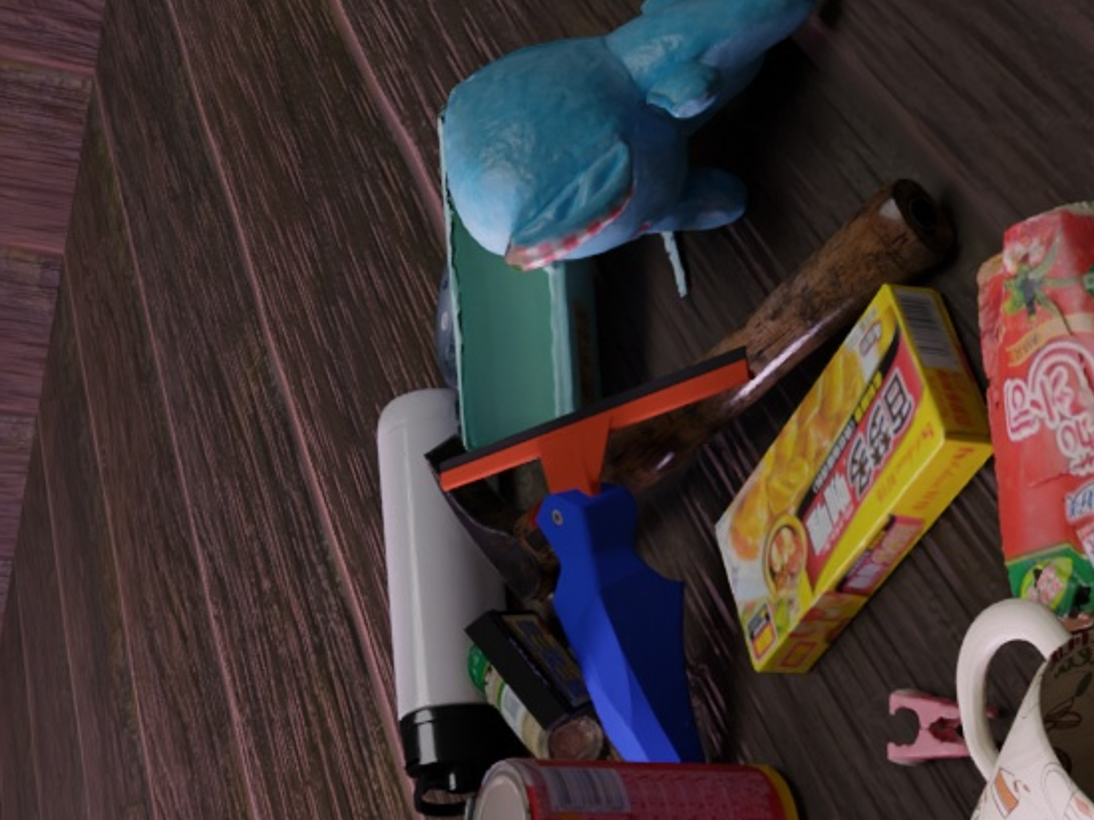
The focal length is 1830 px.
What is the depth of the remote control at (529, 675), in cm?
83.0
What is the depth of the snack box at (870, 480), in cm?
70.3
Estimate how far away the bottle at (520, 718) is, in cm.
94.4
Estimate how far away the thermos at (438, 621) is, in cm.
105.1
